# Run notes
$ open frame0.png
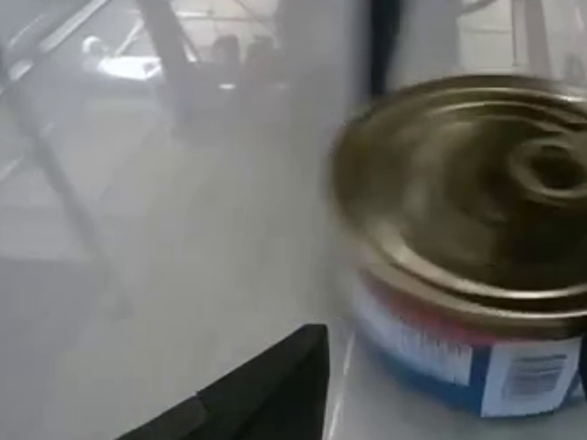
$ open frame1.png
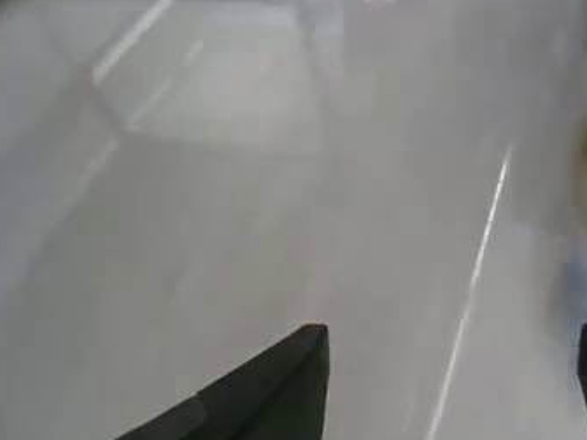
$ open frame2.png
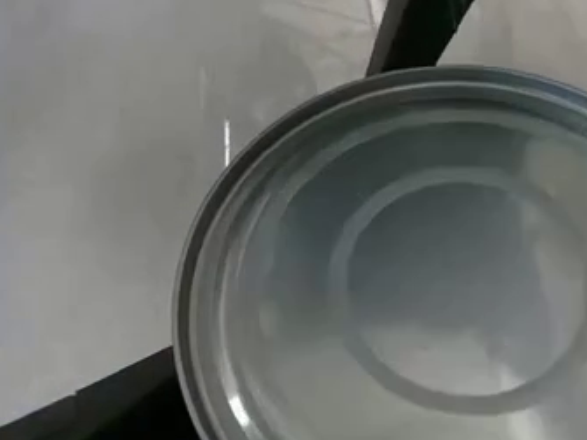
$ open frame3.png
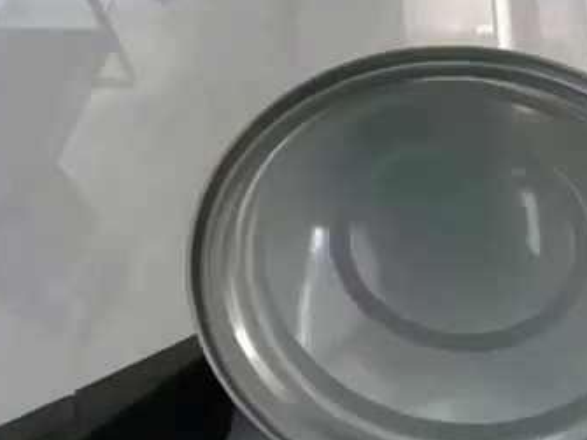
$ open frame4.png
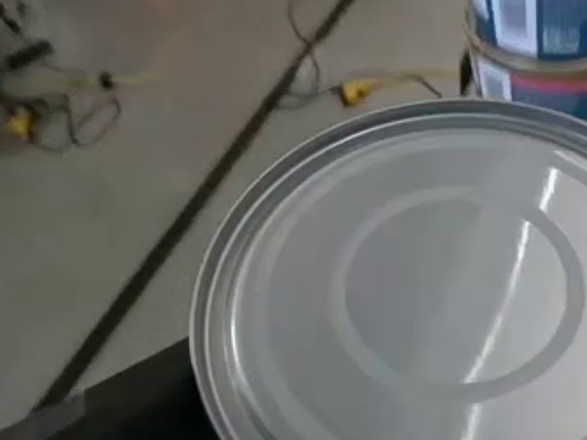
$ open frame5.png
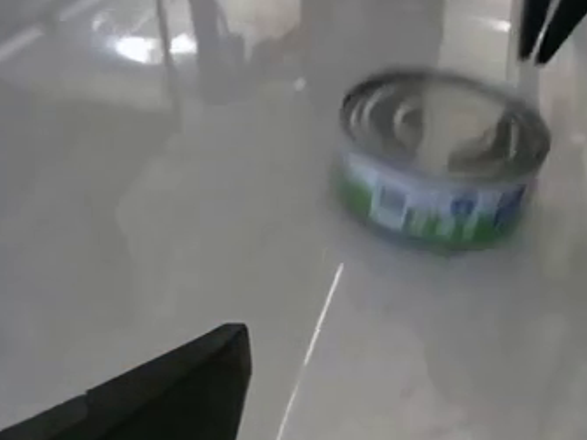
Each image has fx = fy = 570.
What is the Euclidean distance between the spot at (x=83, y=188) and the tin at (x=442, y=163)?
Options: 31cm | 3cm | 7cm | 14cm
14cm
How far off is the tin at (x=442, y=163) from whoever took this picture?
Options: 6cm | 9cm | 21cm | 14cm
21cm
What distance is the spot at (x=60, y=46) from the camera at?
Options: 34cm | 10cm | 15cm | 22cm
34cm
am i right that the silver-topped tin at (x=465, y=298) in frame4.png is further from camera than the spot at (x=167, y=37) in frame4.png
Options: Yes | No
No
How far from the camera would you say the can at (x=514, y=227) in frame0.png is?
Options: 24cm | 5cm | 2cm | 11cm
11cm
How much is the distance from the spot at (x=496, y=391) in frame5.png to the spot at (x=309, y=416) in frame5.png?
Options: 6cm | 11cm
6cm
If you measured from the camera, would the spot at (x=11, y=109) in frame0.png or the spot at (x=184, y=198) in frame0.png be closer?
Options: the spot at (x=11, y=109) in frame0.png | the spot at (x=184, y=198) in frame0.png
the spot at (x=184, y=198) in frame0.png
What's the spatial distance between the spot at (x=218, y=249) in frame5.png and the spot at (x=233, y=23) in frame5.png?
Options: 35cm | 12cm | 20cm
20cm
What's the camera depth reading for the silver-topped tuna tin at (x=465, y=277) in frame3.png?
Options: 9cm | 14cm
9cm
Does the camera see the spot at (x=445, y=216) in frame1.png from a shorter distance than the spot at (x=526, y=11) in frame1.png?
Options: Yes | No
Yes
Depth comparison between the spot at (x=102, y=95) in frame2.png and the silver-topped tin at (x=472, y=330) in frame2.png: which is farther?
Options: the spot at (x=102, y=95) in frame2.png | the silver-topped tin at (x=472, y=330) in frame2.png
the spot at (x=102, y=95) in frame2.png
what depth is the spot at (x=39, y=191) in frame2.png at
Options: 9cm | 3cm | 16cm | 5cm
16cm
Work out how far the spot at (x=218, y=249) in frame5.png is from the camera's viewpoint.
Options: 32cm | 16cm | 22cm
22cm
